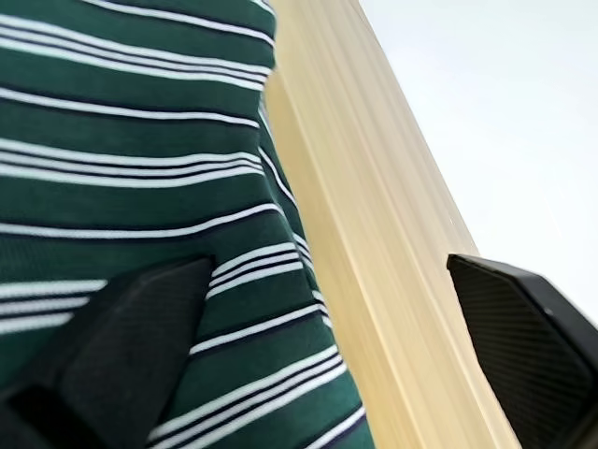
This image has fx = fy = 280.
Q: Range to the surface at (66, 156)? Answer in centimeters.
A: Approx. 8.4 cm
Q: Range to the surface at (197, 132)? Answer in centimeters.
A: Approx. 10.9 cm
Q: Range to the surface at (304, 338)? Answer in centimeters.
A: Approx. 9.7 cm
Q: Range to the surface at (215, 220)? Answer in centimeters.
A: Approx. 10.2 cm
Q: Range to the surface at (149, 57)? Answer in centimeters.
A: Approx. 10.6 cm
